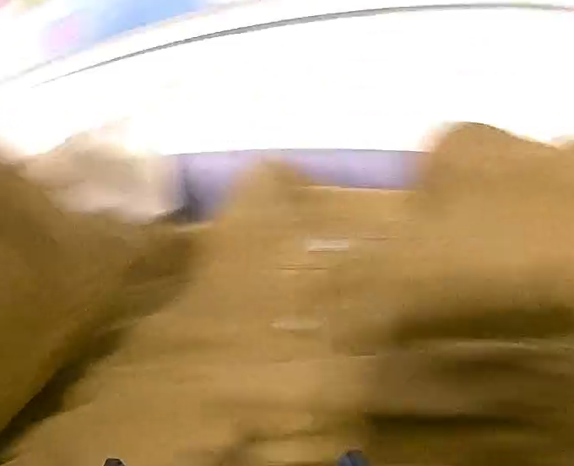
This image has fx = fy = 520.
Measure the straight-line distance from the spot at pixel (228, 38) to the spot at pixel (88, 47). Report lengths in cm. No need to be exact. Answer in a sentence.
The 3D distance between the spot at pixel (228, 38) and the spot at pixel (88, 47) comes to 16 centimetres.
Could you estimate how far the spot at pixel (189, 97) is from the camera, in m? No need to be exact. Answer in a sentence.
The z-distance from the camera to the spot at pixel (189, 97) is 0.42 metres.
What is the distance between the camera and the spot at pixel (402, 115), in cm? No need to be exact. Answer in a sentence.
The camera sees the spot at pixel (402, 115) at a depth of 33 centimetres.
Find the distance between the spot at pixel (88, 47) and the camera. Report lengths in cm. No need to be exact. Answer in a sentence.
The camera sees the spot at pixel (88, 47) at a depth of 44 centimetres.
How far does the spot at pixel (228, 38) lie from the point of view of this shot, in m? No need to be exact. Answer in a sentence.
The z-distance from the camera to the spot at pixel (228, 38) is 0.36 metres.
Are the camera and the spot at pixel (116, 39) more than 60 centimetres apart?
No
